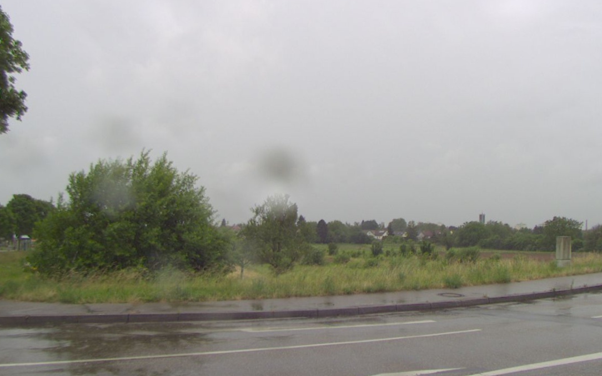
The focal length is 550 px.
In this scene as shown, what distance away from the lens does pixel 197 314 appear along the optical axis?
1130 centimetres

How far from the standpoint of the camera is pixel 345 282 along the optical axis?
51.1 feet

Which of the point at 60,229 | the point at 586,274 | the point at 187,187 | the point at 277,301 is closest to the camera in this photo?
the point at 277,301

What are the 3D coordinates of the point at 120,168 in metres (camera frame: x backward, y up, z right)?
(-22.87, 0.77, -7.42)

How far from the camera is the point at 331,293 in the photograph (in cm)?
1434

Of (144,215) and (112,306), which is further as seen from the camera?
(144,215)

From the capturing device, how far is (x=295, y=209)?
47397 mm

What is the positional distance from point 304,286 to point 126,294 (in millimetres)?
4608

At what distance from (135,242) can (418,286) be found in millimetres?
11744

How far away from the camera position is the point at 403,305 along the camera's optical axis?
42.0 ft

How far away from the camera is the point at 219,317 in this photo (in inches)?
448

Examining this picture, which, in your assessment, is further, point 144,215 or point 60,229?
point 60,229

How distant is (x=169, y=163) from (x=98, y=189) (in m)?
2.93

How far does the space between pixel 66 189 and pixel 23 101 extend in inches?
141

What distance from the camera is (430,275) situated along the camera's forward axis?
17.5 meters

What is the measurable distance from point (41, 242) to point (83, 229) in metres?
1.94

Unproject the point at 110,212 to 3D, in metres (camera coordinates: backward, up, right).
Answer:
(-20.94, -0.92, -7.24)

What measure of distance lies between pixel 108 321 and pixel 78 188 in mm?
12563

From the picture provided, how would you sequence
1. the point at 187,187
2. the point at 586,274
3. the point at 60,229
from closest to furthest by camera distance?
the point at 586,274 → the point at 60,229 → the point at 187,187

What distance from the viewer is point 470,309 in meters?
13.5

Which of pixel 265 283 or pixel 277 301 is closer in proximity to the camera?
pixel 277 301

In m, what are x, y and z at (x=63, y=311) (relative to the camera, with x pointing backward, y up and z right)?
(-11.23, -2.46, -4.92)

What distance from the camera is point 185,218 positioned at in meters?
23.1
